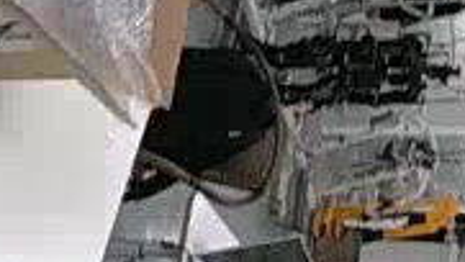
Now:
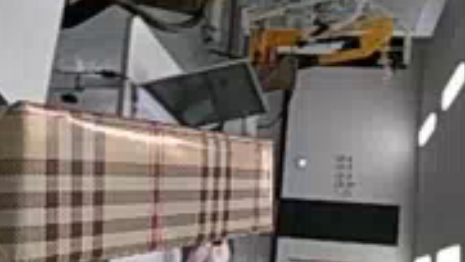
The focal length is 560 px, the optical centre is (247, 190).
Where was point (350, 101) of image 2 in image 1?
out of view
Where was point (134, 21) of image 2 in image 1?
[196, 199]
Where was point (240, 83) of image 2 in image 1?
[295, 257]
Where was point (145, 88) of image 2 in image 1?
[201, 259]
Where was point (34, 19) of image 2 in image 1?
[98, 197]
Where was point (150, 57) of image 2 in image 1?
[209, 231]
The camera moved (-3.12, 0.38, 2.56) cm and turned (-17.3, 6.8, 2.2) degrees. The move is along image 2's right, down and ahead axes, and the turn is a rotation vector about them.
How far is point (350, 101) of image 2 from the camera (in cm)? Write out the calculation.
Match in image 1: out of view, so can't triangulate
Estimated depth ≈ 910.2 cm
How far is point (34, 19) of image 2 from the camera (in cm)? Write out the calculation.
Match in image 1: (98, 197)
Lens distortion: small
With the camera's turn undone = (98, 197) rotated by (17.3, -6.8, -2.2) degrees = (13, 27)
Parallax in x = 13 − 34 = -21 px
Pixels from centre = 13 − 247 = -234 px
Depth = (focal length × move right − pixels from centre × move ahead) / parallax = (560 × (-3.12) − (-234) × 2.56) / (-21) = (-1747.2 − (-599.04)) / (-21) = -1148.16 / (-21) = 54.7 cm
